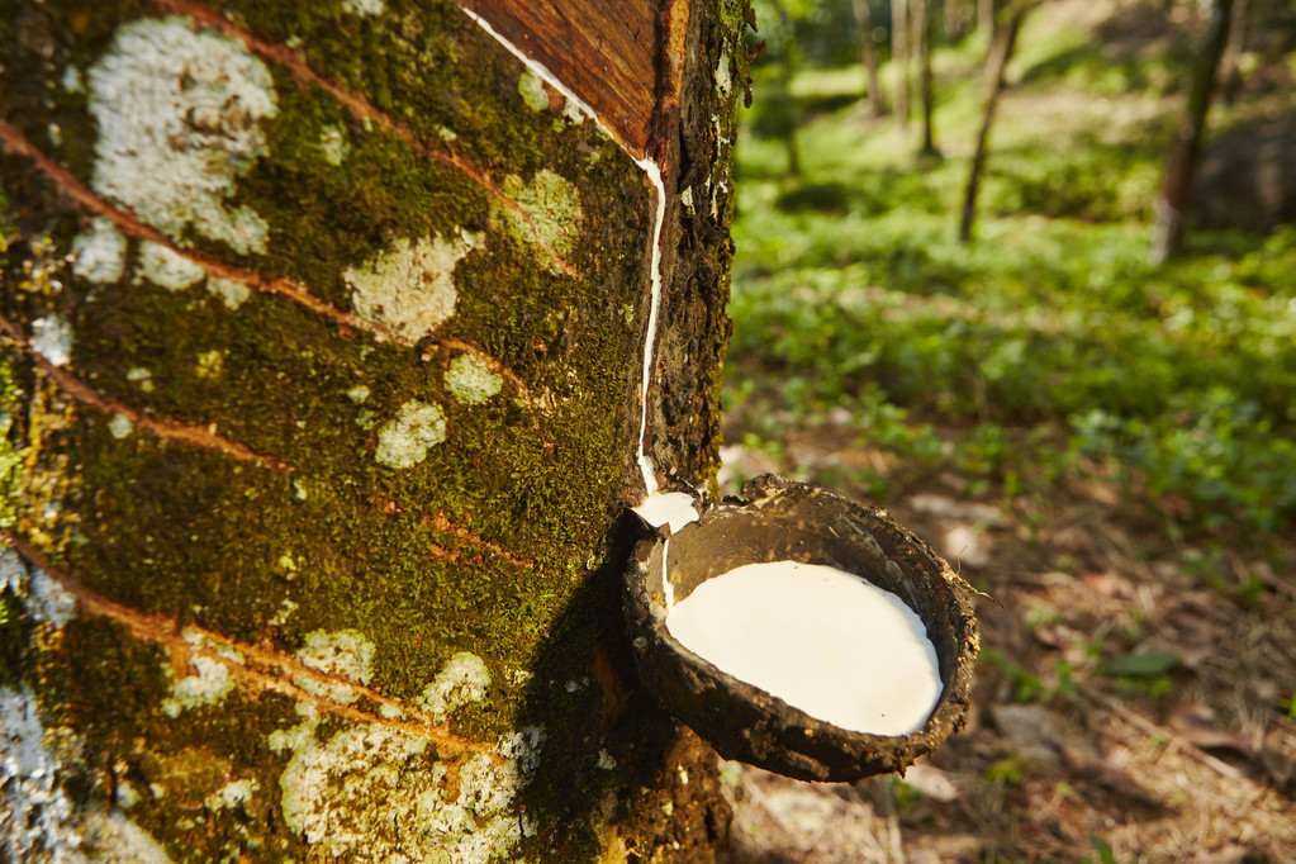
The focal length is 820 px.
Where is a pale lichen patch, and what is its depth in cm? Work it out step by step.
Location: (181, 127)
Edges: (151, 18), (213, 238)
Span in the image = √((213 - 151)² + (238 - 18)²) = 229 px
Actual span ≈ 6.8 cm
Distance from the camera = focal length × actual span / span in the image = 820 × 6.8 / 229 = 24.3 cm
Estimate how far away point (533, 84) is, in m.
0.29
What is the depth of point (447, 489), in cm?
31.8
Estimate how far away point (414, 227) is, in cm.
28.5
